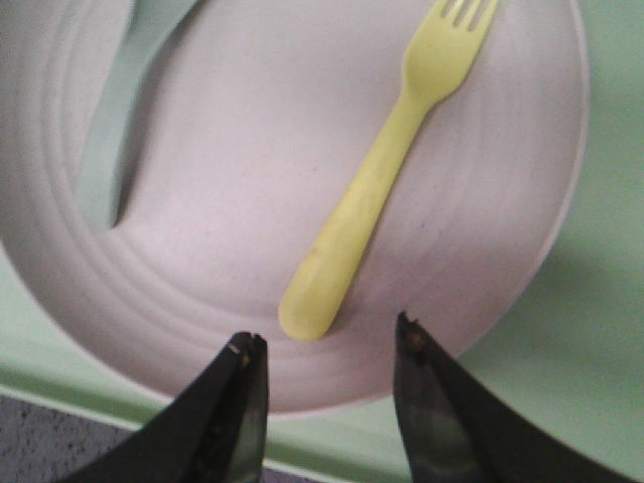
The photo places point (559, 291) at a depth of 8 in.
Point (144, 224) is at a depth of 8 in.
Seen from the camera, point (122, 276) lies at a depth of 8 in.
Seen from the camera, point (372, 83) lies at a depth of 8 in.
